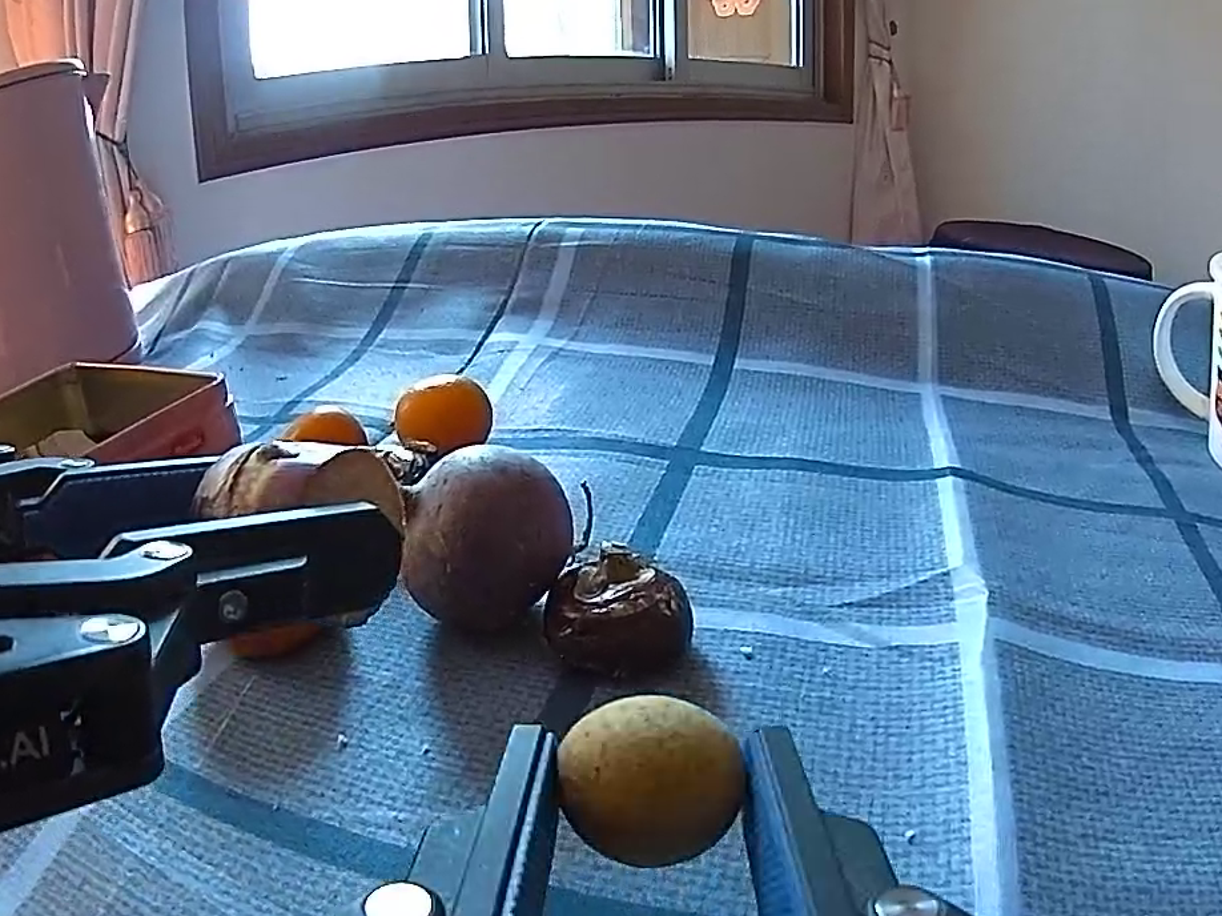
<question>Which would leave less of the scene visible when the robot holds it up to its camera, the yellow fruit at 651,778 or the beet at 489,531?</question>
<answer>The beet</answer>
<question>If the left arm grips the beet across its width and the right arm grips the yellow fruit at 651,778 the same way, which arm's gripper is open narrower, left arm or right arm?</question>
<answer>Right arm</answer>
